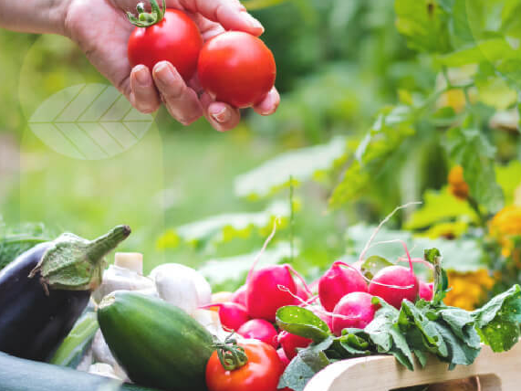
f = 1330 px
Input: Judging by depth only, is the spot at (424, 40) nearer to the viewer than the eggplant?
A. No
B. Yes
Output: A.
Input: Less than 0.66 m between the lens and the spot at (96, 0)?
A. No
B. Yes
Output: A.
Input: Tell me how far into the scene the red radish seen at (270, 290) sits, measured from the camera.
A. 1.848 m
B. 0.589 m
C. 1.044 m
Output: C.
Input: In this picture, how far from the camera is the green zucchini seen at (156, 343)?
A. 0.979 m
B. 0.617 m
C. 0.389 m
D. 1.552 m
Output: A.
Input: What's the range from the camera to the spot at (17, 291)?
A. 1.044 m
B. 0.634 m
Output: A.
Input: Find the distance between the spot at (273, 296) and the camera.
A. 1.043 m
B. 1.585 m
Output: A.
